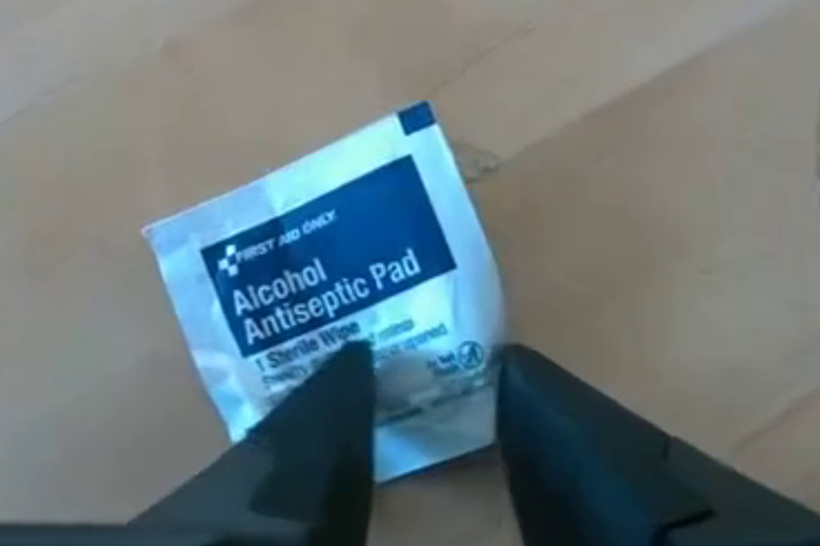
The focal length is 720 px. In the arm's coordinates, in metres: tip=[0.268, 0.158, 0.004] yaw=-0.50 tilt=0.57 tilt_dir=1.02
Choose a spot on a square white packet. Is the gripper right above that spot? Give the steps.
Square white packet: pixel (330, 297)
Going straight down, the gripper lands at: (448, 385)
Error right in the picture ≈ -0.017 m
Error up in the picture ≈ 0.013 m
Picture right, in the arm's axes = (cos(yaw), sin(yaw)) = (cos(-0.50), sin(-0.50)) = (0.878, -0.479)
Picture up, in the arm's axes = (-sin(yaw), cos(yaw)) = (0.479, 0.878)
Move = error right · picture right + error up · picture up = -0.017 · (0.878, -0.479) + 0.013 · (0.479, 0.878) = (-0.009, 0.020) m
Target = tip + move = (0.268, 0.158) + (-0.009, 0.020) = (0.259, 0.178) m
Distance to move = √((-0.009)² + 0.020²) = 0.022 m
Lined up (within 0.02 m)? 0.022 ≥ 0.02, so no
